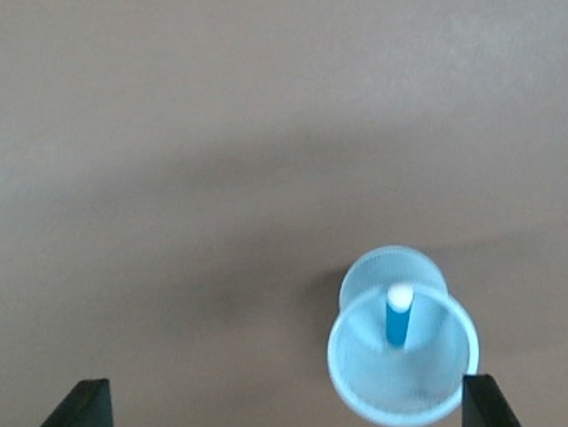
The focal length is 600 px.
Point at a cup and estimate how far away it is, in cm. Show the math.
Location: (362, 393)
Endpoints: (386, 425), (426, 257)
Apparent span = √((426 - 386)² + (425 - 257)²) = 173 px
Real span ≈ 11.3 cm
Distance = focal length · real span / apparent span = 600 · 11.3 / 173 = 39.2 cm
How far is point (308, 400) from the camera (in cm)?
46.4
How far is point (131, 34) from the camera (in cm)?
44.5
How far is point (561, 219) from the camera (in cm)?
43.3
